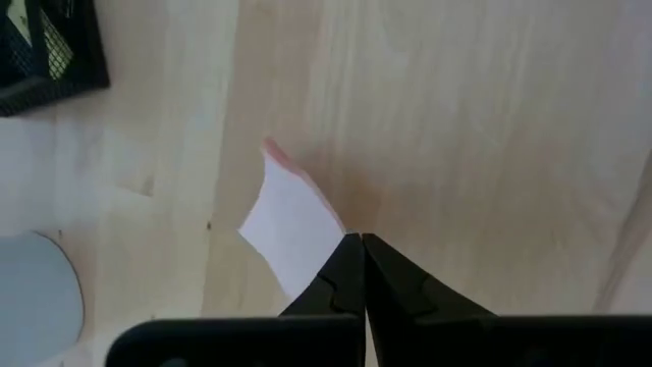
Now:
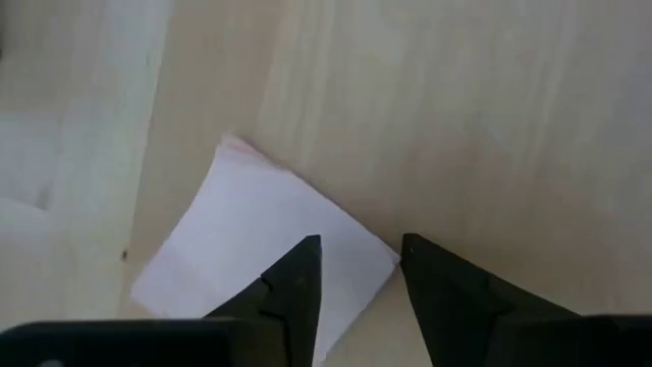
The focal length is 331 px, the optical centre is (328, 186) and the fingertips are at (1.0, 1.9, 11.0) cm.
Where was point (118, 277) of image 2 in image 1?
[206, 242]
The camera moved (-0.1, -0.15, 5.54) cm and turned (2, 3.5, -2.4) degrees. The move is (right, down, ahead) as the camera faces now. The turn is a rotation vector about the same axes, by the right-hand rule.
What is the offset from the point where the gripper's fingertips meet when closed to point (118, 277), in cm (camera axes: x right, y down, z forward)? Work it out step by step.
In image 1: (206, 242)
Lens distortion: small
Corrected for the turn = (206, 242) rotated by (-2, -3.5, 2.4) degrees = (179, 250)
Shift in x = 179 − 118 = 61 px
Pixels from centre = 179 − 328 = -149 px
Depth = (focal length × move right − pixels from centre × move ahead) / shift = (331 × (-0.1) − (-149) × 5.54) / 61 = (-33.1 − (-825.46)) / 61 = 792.36 / 61 = 13.0 cm
Right of the camera = (x − centre x) × depth / focal length = (118 − 328) × 13.0 / 331 = -8.2 cm
Down from the camera = (y − centre y) × depth / focal length = (277 − 186) × 13.0 / 331 = 3.6 cm
Offset = (right, down, depth) − fingertips = (-8.2, 3.6, 13.0) − (1.0, 1.9, 11.0) = (-9.2, 1.7, 2.0) cm
If I closed now, would that point be between the fingertips? no
